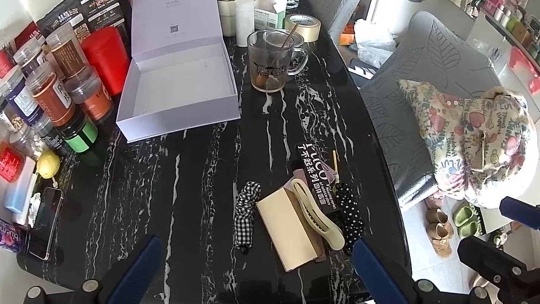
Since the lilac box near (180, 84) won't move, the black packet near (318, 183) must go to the left in the image to meet it.
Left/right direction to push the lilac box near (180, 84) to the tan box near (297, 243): right.
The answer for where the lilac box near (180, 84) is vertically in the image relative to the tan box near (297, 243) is up.
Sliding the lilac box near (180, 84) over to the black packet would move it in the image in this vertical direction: down.
